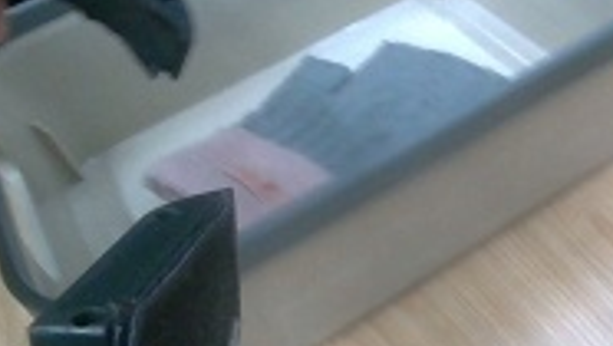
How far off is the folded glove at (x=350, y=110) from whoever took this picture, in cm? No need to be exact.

The depth is 35 centimeters.

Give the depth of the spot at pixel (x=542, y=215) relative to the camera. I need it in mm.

It's roughly 303 millimeters from the lens.

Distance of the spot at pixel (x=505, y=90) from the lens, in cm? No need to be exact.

Roughly 23 centimeters from the viewpoint.

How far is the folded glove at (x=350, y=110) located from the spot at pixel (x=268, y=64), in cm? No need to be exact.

Around 9 centimeters, point to point.

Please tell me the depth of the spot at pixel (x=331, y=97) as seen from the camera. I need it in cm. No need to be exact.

35 centimeters from the camera.

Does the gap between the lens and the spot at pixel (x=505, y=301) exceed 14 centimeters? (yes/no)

Yes

